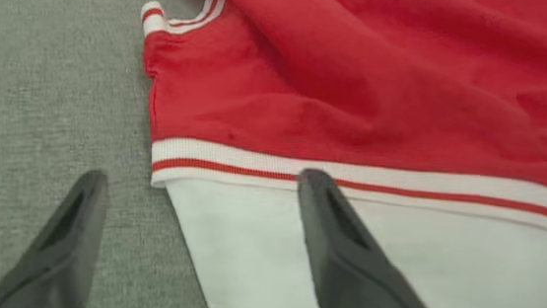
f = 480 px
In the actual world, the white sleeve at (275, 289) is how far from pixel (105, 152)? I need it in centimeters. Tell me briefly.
Estimated: 8.5cm.
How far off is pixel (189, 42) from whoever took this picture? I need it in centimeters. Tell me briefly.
Around 22.3cm.
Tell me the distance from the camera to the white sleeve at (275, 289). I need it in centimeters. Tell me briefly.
Around 15.0cm.
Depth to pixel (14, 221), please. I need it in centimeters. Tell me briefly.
About 15.0cm.
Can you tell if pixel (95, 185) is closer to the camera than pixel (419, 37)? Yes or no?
Yes
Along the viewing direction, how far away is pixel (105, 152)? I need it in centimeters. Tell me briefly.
18.0cm from the camera.
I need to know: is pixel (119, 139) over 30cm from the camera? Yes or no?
No
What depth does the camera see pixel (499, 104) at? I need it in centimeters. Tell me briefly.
Roughly 21.0cm.
